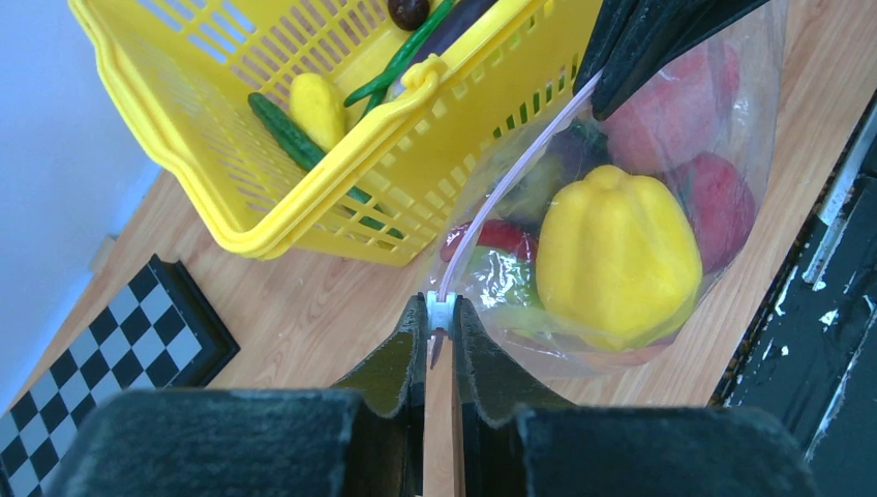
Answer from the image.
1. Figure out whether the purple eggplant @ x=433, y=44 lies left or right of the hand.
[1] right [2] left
2
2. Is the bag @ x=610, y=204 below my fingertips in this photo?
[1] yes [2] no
2
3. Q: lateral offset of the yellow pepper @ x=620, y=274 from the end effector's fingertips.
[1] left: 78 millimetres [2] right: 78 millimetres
2
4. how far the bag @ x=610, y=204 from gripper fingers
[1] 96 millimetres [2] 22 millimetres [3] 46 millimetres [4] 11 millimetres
1
